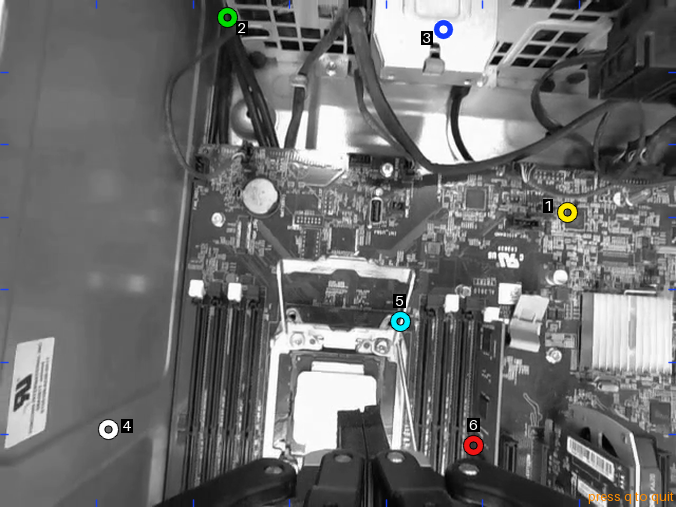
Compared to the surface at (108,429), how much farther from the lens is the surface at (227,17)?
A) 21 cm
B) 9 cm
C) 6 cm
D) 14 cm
C)

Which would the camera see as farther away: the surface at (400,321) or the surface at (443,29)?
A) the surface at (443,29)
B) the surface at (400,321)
B)

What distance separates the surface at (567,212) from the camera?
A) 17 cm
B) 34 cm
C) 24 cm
C)

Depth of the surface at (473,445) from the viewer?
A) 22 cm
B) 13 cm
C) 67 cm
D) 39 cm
A)

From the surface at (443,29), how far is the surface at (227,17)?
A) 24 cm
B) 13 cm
B)

